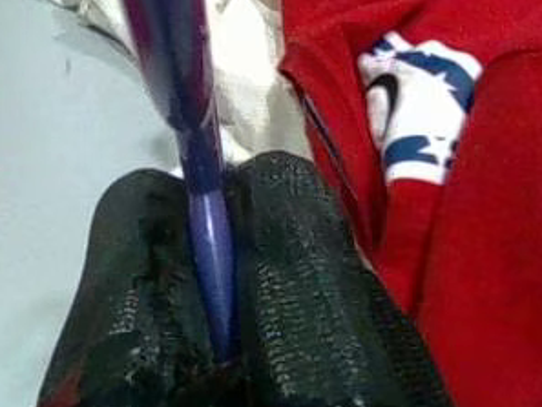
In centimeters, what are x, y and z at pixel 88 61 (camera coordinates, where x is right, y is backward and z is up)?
(-11.3, -44.4, 8.8)

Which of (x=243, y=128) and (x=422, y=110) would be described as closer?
(x=422, y=110)

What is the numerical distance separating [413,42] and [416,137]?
68 mm

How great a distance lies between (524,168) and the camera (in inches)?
7.51

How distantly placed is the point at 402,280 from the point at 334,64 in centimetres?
9.3

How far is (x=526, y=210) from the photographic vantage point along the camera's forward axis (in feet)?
0.602

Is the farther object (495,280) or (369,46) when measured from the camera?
(369,46)

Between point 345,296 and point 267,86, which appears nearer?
point 345,296

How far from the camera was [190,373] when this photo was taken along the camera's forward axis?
0.205ft

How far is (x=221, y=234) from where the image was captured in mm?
78

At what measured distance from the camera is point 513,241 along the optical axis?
18.2 centimetres

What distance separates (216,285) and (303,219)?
11 mm

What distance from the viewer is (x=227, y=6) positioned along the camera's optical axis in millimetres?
389

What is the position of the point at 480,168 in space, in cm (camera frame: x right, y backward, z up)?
(5.3, -20.0, 0.9)

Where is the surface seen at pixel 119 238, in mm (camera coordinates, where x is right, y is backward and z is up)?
(-16, -76, -4)

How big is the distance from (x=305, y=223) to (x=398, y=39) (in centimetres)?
21.9

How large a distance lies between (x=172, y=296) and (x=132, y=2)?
0.088ft

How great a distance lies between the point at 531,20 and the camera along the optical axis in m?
0.245

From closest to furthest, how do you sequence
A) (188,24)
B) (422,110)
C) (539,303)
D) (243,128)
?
(188,24) → (539,303) → (422,110) → (243,128)

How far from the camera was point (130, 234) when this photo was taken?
0.076m

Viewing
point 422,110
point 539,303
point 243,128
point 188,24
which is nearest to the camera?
point 188,24

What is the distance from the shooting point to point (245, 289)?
7.1cm

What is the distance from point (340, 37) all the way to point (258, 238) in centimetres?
20.7
